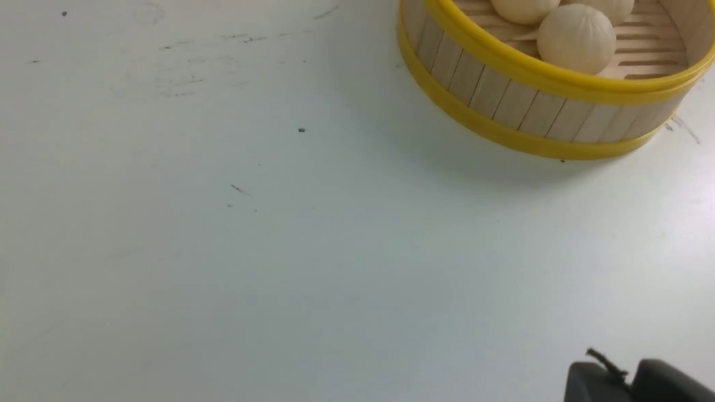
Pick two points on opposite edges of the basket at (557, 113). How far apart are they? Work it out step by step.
Actual span ≈ 18.4 cm
Opposite edges: (415, 79), (698, 79)
Span in pixels = 698 - 415 = 283 px
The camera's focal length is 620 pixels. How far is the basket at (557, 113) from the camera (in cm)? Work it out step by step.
Distance from the camera = focal length * actual span / span in pixels = 620 * 18.4 / 283 = 40.3 cm
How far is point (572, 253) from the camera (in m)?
0.381
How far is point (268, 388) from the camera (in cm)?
30.0
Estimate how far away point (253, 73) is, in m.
0.412
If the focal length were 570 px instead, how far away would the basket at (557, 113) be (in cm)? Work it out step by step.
Distance from the camera = focal length * actual span / span in pixels = 570 * 18.4 / 283 = 37.1 cm
